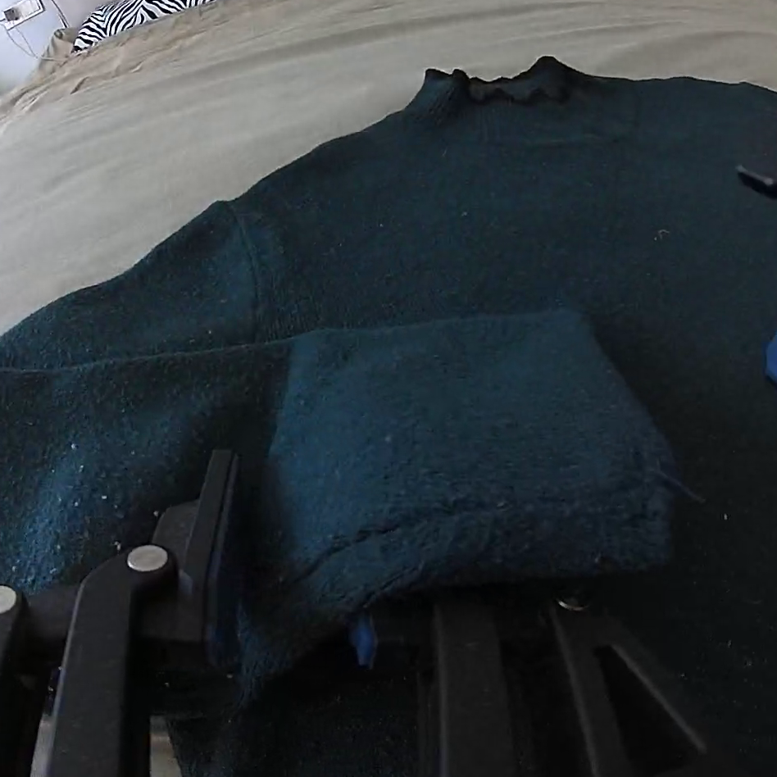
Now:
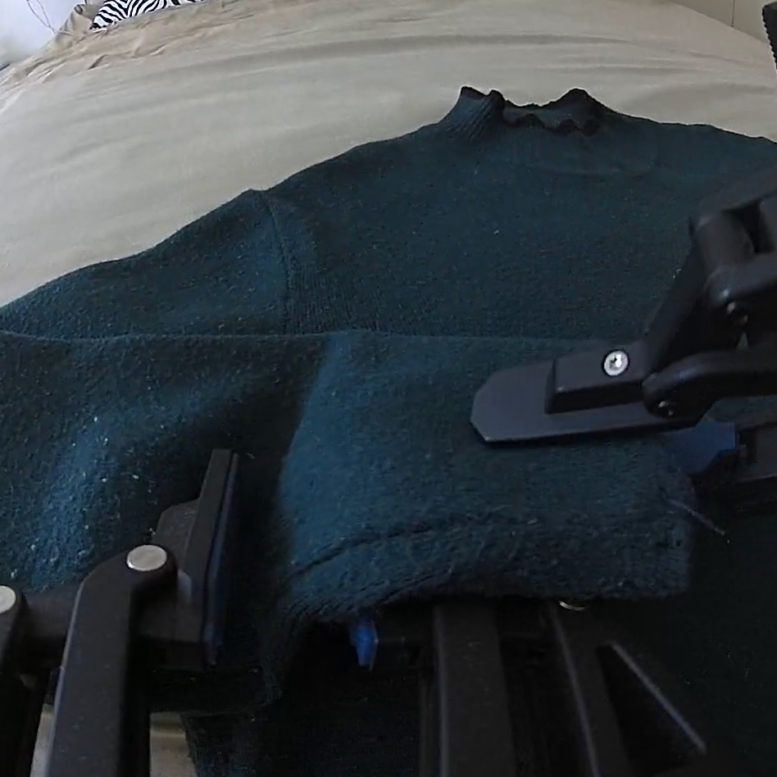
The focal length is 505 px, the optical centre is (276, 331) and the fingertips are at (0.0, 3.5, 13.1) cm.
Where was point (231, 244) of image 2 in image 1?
[203, 258]
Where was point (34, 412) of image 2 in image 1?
[18, 442]
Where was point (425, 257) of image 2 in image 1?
[392, 243]
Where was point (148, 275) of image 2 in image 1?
[126, 297]
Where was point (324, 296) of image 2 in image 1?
[293, 300]
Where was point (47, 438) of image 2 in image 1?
[30, 466]
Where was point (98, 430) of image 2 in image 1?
[75, 457]
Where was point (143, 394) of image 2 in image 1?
[117, 417]
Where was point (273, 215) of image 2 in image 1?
[240, 225]
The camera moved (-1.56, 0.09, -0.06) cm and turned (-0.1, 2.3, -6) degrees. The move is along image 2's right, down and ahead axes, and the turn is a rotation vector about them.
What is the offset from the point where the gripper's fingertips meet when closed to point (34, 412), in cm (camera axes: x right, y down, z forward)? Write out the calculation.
Same point in image 1: (18, 442)
Lens distortion: too large to triangulate
Depth ~ 13.5 cm
Right of the camera ~ -7.1 cm
Down from the camera ~ 2.4 cm
Offset = (right, down, depth) - fingertips = (-7.1, 2.4, 13.5) - (0.0, 3.5, 13.1) = (-7.1, -1.1, 0.4) cm
Would closing now pinch that exact spot? no
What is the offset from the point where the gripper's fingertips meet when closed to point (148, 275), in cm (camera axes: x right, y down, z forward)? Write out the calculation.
Same point in image 1: (126, 297)
Lens distortion: small
With the camera's turn undone = (126, 297) rotated by (0.1, -2.3, 6) degrees = (108, 279)
Shift in x = 108 - 148 = -40 px
Pixels from centre = 108 - 276 = -168 px
Depth = (focal length * move right - pixels from centre * move ahead) / shift = (505 * (-1.56) - (-168) * (-0.06)) / (-40) = (-787.8 - 10.08) / (-40) = -797.88 / (-40) = 19.9 cm
Right of the camera ~ -5.2 cm
Down from the camera ~ -2.3 cm
Offset = (right, down, depth) - fingertips = (-5.2, -2.3, 19.9) - (0.0, 3.5, 13.1) = (-5.2, -5.8, 6.8) cm
Would closing now pinch that exact spot? no
